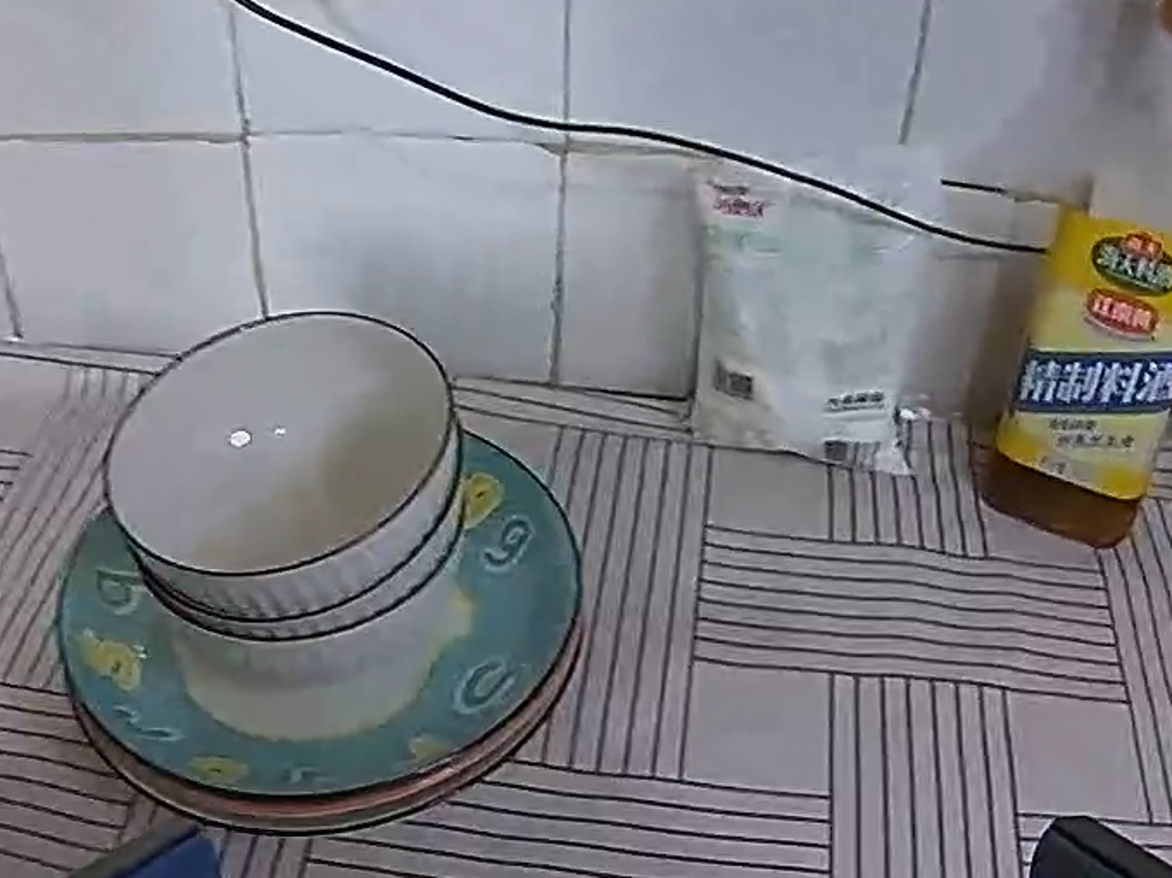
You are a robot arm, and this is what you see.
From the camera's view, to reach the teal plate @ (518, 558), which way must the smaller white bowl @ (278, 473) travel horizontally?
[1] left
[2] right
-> 2
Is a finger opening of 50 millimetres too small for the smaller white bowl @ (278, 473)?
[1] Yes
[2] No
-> 1
